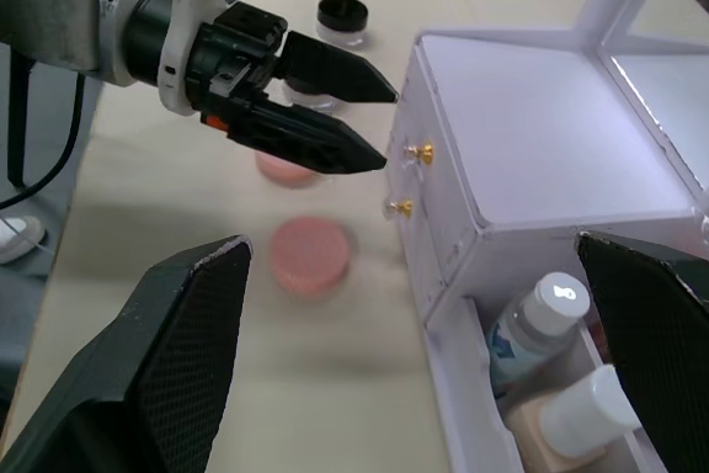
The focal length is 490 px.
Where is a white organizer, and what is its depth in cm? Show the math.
Location: (545, 157)
Endpoints: (412, 283), (693, 219)
Size in the image = sqrt((693 - 412)^2 + (283 - 219)^2) = 288 px
True size ≈ 16.1 cm
Depth = focal length * true size / size in the image = 490 * 16.1 / 288 = 27.4 cm
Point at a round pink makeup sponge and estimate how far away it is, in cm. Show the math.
Location: (310, 246)
Endpoints: (270, 256), (348, 256)
Size in the image = 348 - 270 = 78 px
True size ≈ 5.3 cm
Depth = focal length * true size / size in the image = 490 * 5.3 / 78 = 33.3 cm
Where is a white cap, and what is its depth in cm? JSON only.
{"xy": [588, 413], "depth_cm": 18.7}
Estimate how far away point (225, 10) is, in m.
0.25
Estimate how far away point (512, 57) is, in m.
0.32
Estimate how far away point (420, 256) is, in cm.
30.8
